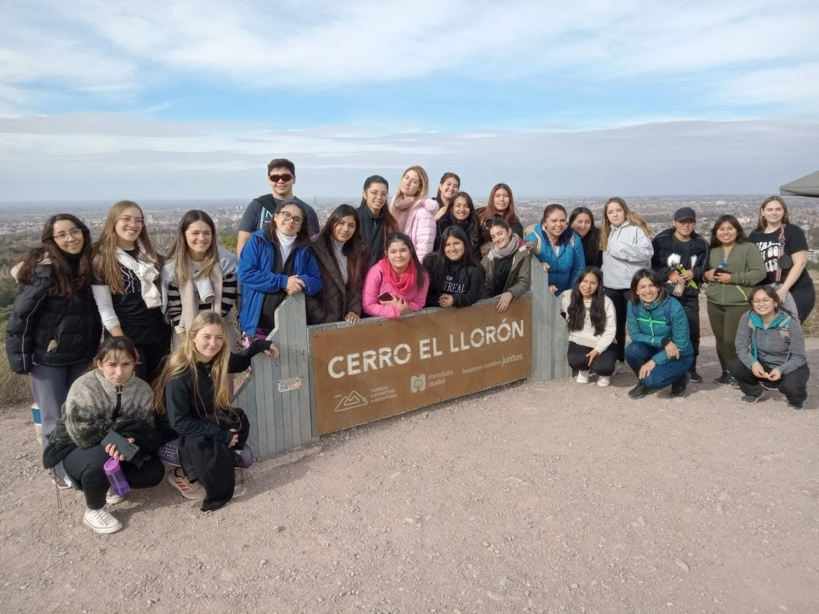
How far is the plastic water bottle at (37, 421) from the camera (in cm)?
474.2
